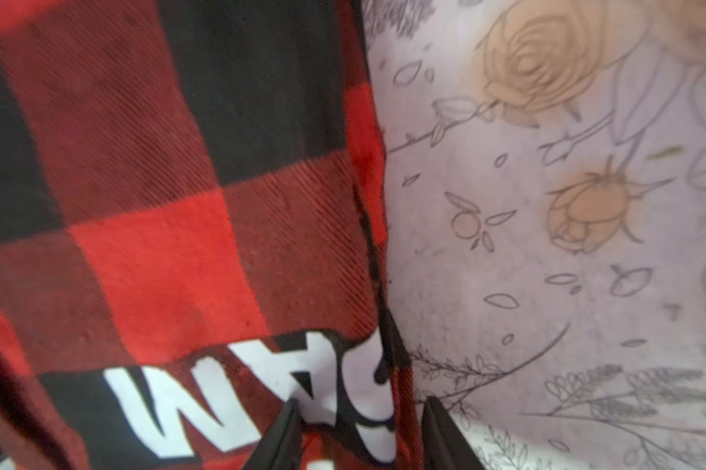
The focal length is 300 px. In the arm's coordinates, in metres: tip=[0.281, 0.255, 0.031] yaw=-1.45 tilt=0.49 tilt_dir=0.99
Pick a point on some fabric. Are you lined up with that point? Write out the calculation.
Fabric: at (161, 237)
Where the gripper would land: (359, 417)
Gap right in the picture ≈ -0.046 m
Gap up in the picture ≈ 0.054 m
Picture right, in the arm's axes = (cos(yaw), sin(yaw)) = (cos(-1.45), sin(-1.45)) = (0.121, -0.993)
Picture up, in the arm's axes = (-sin(yaw), cos(yaw)) = (0.993, 0.121)
Move = gap right · picture right + gap up · picture up = -0.046 · (0.121, -0.993) + 0.054 · (0.993, 0.121) = (0.048, 0.052) m
New position = tip + move = (0.281, 0.255) + (0.048, 0.052) = (0.329, 0.307) m
Distance to move = √(0.048² + 0.052²) = 0.071 m
Lined up (within 0.02 m)? 0.071 ≥ 0.02, so no
